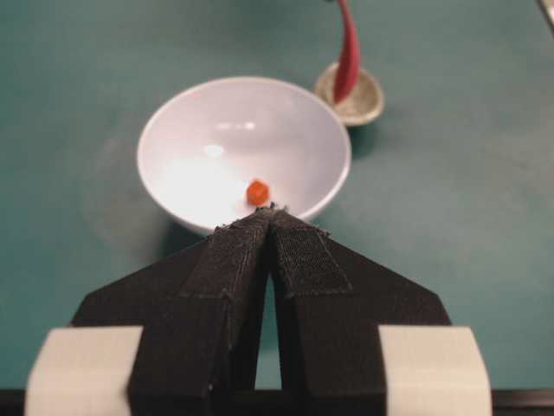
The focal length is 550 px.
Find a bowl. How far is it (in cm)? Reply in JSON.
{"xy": [200, 139], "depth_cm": 27.2}
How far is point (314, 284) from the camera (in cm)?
8.2
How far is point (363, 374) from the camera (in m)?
0.065
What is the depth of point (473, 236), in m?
0.265
